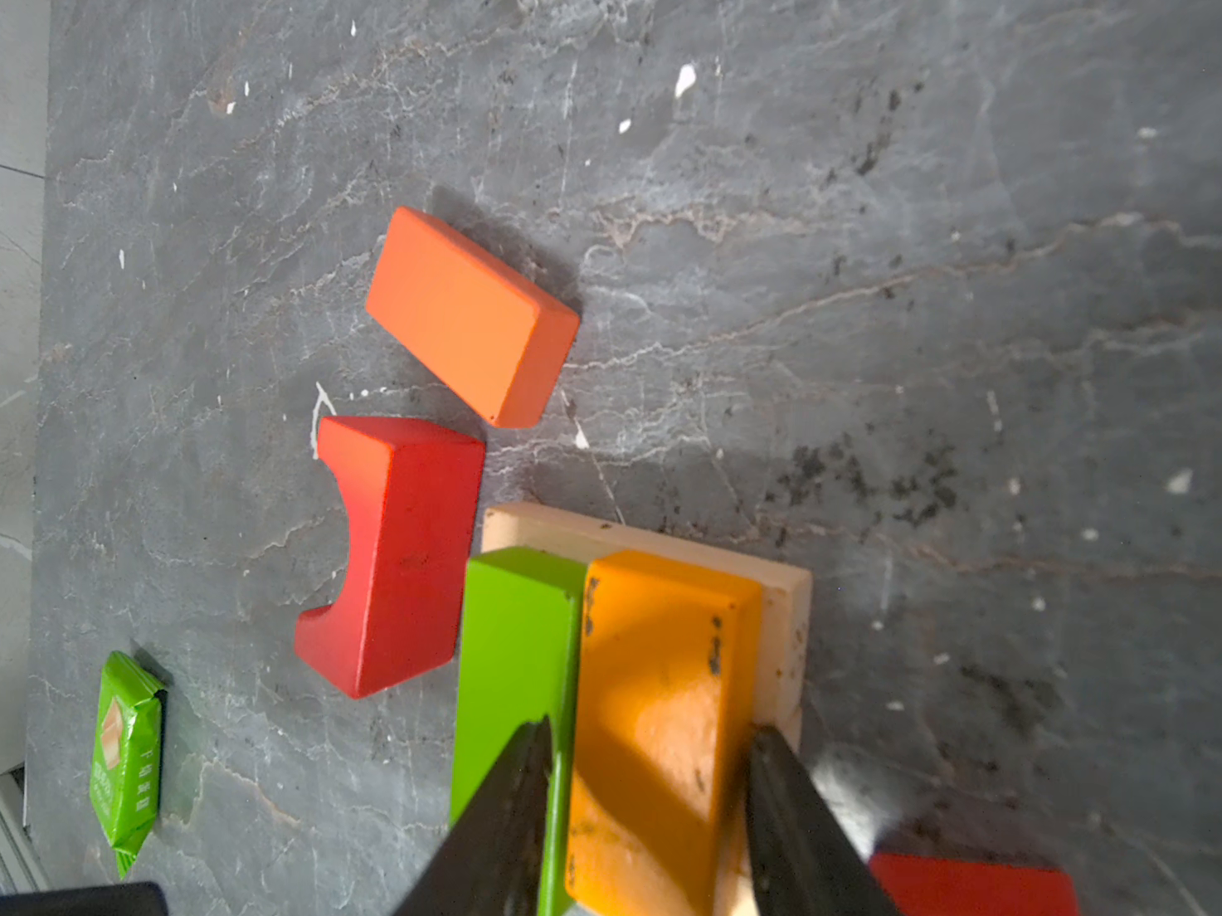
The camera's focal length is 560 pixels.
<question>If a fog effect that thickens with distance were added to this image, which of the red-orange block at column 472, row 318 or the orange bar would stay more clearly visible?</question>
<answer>the orange bar</answer>
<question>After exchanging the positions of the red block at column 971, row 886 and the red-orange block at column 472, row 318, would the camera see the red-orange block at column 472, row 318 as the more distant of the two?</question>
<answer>no</answer>
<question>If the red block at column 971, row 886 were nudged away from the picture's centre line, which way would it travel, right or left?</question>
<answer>right</answer>
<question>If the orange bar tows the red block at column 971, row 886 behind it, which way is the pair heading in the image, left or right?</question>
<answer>left</answer>
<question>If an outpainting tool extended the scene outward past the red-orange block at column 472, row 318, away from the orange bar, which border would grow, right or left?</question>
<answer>left</answer>
